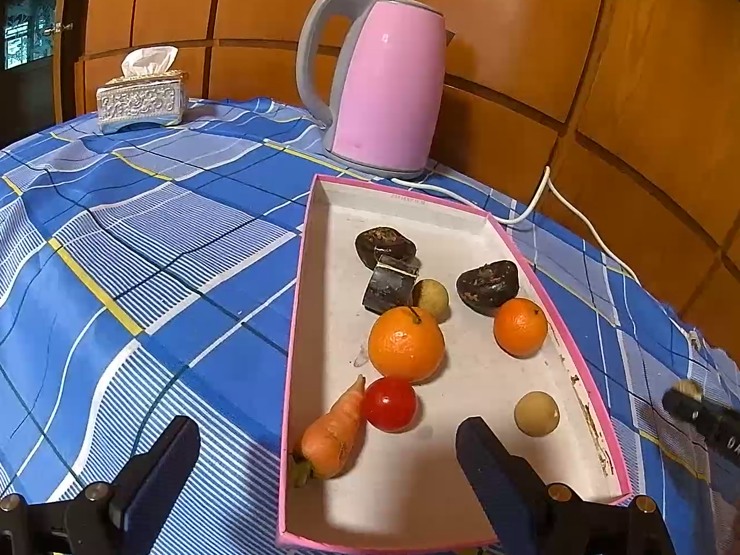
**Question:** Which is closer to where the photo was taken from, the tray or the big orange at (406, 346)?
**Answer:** the tray

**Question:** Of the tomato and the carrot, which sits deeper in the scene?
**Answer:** the tomato

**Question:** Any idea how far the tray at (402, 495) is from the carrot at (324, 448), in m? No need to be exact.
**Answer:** 0.05m

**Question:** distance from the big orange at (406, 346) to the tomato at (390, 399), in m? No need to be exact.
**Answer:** 0.03m

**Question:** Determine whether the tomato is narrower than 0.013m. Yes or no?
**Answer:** no

